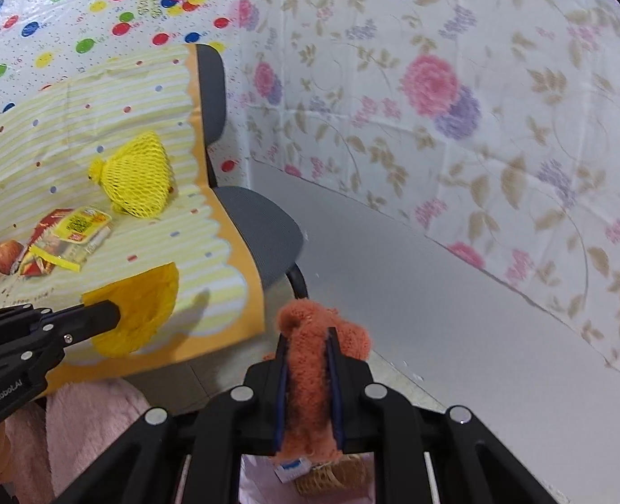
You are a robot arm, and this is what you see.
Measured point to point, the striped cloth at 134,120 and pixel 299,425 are sixty centimetres apart.
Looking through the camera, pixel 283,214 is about forty-one centimetres away.
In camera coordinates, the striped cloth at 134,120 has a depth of forty-three centimetres.
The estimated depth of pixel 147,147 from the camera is forty-five centimetres.
